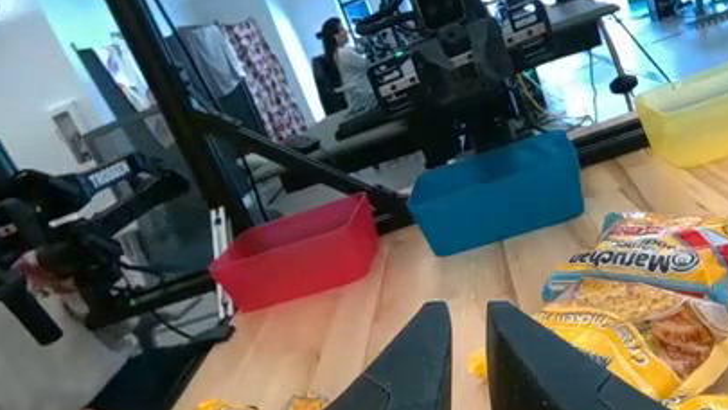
- Give the fingertip-relative position of the yellow packet near 664,337, gripper frame.
- Right: 0.124 meters / down: 0.114 meters / forward: 0.182 meters.
